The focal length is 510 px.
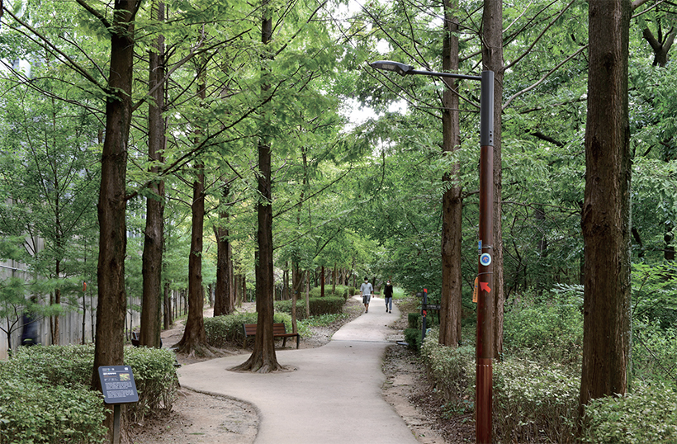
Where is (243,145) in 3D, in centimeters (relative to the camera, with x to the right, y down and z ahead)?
(-136, -109, 720)

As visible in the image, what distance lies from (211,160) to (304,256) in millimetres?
12109

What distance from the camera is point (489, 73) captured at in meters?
6.01

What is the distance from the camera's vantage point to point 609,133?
4773 millimetres

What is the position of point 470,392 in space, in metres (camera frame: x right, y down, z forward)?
(1.84, 2.39, 7.07)

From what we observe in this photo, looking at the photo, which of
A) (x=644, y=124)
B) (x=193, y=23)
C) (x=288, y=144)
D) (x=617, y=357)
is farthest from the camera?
(x=644, y=124)

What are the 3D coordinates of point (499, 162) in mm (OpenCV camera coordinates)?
(2568, -957, 8086)

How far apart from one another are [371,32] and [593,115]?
7.81 m

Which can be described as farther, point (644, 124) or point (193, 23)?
point (644, 124)

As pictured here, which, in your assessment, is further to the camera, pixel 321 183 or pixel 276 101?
pixel 321 183

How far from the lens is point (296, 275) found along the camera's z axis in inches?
829

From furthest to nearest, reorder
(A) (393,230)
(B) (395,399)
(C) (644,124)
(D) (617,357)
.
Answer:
(A) (393,230) > (C) (644,124) > (B) (395,399) > (D) (617,357)

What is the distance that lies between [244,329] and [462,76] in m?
12.9

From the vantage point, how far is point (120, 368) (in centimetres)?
555

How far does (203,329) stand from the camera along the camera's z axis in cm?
1559

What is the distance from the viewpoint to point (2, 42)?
10250mm

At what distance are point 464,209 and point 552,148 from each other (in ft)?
14.2

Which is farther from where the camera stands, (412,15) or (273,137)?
(412,15)

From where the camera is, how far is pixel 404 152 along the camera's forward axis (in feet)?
41.1

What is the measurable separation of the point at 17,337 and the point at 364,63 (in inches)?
520

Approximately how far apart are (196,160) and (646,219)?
11413 mm

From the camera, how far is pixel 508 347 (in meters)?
10.8

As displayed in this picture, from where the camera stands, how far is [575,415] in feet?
16.3
